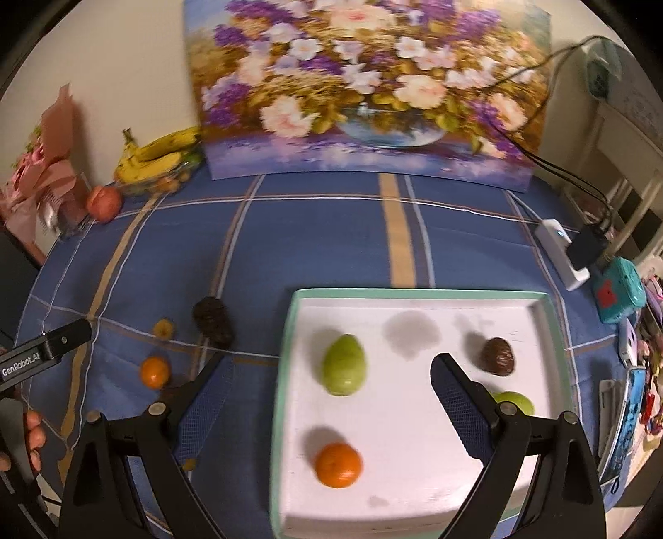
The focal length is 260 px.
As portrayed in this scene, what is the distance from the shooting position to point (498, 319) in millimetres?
241

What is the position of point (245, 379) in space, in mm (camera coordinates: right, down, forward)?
(-82, 91, 224)

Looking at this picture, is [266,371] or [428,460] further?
[266,371]

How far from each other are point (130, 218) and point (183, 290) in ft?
0.864

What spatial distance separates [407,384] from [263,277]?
190mm

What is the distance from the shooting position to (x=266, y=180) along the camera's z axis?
384 mm

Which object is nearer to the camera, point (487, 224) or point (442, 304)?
point (442, 304)

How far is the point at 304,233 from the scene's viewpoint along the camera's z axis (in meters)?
0.312

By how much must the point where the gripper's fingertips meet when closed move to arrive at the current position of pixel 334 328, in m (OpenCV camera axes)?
(0.003, 0.007, 0.118)

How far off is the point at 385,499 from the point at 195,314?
0.829 feet

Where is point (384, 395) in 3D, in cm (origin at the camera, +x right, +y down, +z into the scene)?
(4.9, 10.0, 21.0)

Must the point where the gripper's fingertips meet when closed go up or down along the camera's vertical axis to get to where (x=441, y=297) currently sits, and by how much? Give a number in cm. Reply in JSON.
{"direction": "up", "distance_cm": 2.3}

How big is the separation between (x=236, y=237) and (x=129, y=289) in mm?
184

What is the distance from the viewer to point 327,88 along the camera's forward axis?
0.288m

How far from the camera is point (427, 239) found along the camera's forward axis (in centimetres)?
29.8

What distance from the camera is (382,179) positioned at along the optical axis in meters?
0.373

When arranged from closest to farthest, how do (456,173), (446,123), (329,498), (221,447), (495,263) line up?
(329,498)
(221,447)
(495,263)
(446,123)
(456,173)

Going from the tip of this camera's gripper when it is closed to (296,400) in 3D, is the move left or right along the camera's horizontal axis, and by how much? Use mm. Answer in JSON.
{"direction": "left", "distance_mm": 32}

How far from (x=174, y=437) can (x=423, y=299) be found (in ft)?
0.783

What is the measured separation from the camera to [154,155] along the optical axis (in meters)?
0.358

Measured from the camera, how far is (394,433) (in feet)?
0.625

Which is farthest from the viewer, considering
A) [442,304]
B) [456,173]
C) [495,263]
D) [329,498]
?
[456,173]

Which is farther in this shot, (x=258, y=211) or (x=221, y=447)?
(x=258, y=211)

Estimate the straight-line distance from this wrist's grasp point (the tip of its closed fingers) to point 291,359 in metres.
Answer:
0.101

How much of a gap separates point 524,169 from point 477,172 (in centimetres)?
10.7

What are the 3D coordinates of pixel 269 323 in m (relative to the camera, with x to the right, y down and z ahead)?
(-0.062, 0.039, 0.253)

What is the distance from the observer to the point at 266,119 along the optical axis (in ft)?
1.067
